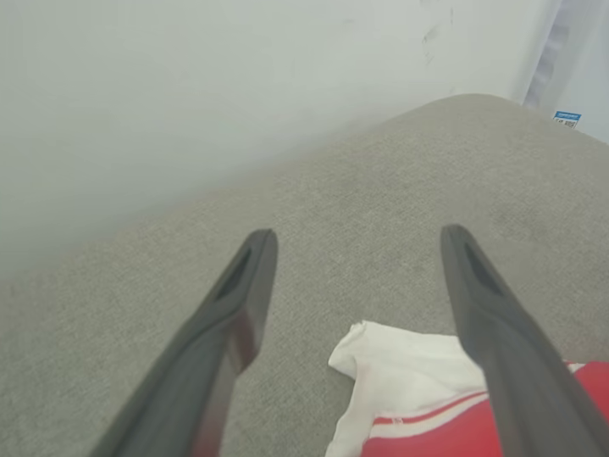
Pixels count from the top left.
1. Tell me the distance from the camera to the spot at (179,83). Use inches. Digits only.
20.3
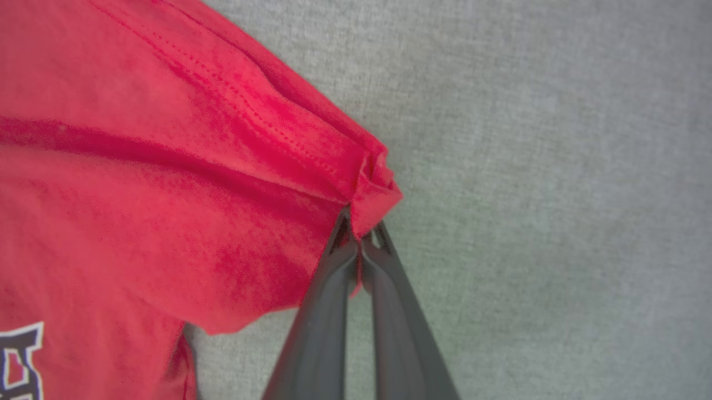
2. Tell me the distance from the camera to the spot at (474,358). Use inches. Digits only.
4.7
